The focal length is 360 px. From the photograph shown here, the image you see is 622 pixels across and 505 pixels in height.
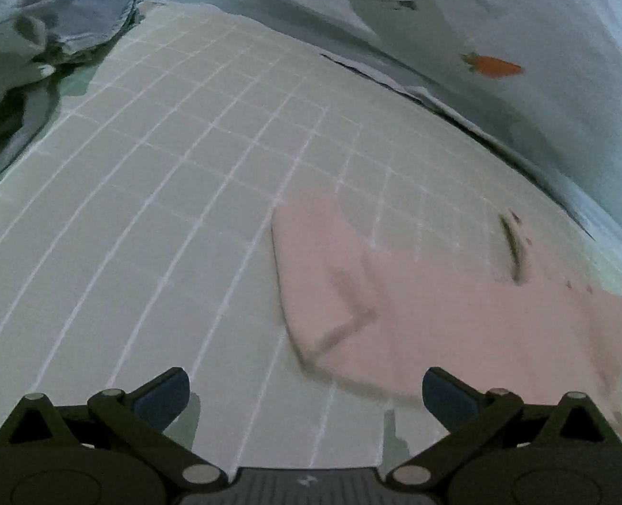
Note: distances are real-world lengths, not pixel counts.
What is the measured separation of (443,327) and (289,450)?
0.139 meters

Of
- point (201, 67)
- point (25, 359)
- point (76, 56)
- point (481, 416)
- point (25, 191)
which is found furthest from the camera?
point (201, 67)

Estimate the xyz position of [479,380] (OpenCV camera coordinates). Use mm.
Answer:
(120, 89, 223)

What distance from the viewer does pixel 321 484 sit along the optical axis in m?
0.054

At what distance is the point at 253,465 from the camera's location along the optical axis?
0.502 ft

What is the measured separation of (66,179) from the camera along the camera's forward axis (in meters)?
0.198

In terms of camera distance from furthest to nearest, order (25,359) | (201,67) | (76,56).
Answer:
(201,67) → (76,56) → (25,359)

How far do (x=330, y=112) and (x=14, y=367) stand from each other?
1.071 feet

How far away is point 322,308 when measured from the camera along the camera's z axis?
0.214 metres

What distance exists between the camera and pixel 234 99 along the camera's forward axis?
294 millimetres

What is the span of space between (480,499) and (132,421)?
7.9 centimetres

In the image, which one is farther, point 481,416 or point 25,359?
point 25,359

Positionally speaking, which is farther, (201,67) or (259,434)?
(201,67)

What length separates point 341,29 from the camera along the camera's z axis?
0.376 m

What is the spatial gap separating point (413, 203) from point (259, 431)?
220 millimetres

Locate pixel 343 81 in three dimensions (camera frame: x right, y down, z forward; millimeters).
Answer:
(37, -195, 374)

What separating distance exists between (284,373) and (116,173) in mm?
172

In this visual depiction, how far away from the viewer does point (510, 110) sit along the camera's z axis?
14.27 inches

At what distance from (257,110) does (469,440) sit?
29.5 cm

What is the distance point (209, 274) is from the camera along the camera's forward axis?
0.201 m

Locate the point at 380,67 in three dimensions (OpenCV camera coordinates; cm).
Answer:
(8.6, -23.3, 40.0)

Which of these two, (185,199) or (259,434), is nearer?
(259,434)

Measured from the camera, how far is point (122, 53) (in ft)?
0.940
